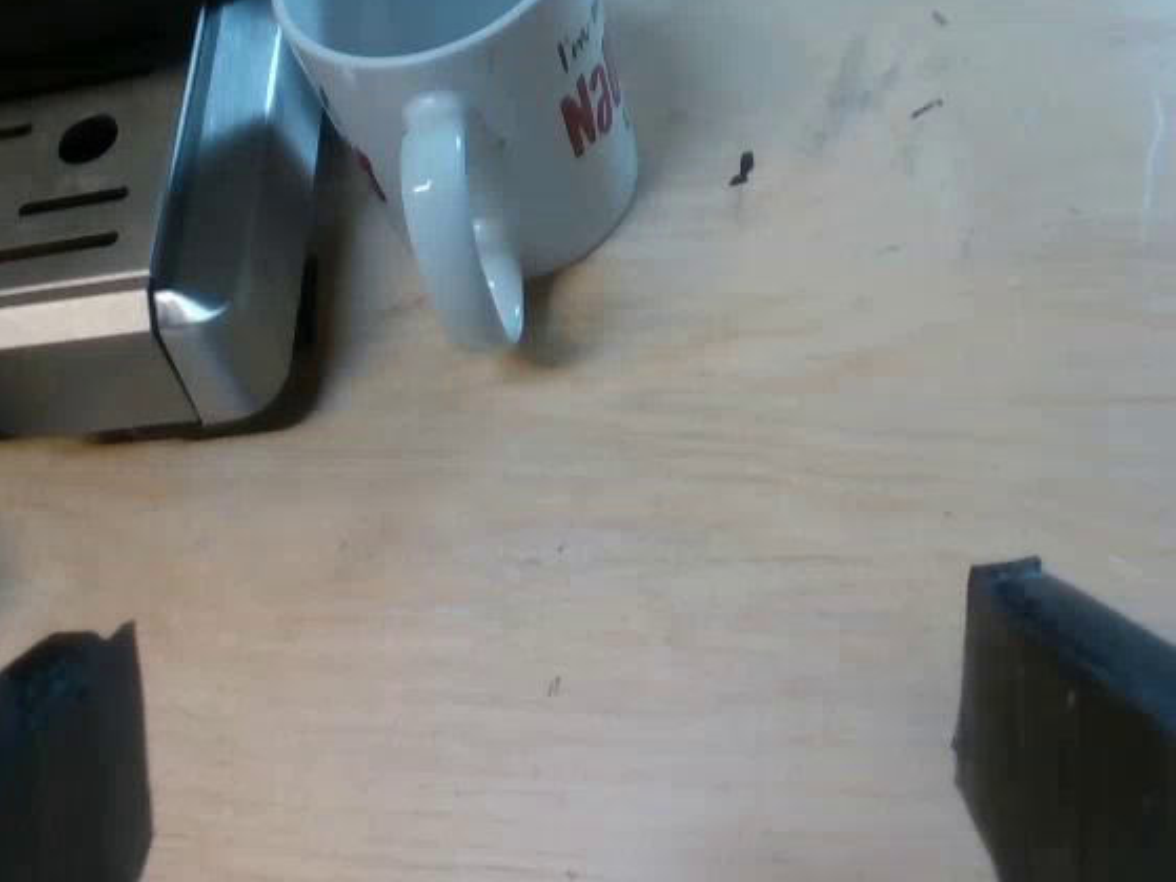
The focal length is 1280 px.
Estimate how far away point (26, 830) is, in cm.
9.0
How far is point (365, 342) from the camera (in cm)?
38.8
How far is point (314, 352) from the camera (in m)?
0.391
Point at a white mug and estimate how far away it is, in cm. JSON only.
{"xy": [459, 62], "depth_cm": 30.7}
